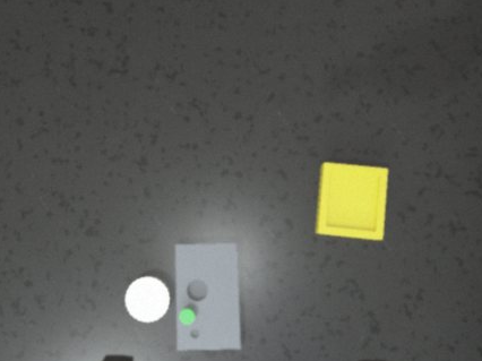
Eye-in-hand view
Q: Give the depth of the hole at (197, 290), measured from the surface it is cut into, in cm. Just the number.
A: 0.6
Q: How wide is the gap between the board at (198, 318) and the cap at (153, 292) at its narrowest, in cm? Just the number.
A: 0.8
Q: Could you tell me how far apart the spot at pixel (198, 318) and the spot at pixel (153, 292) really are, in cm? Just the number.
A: 6.5
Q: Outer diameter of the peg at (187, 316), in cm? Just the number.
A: 1.8
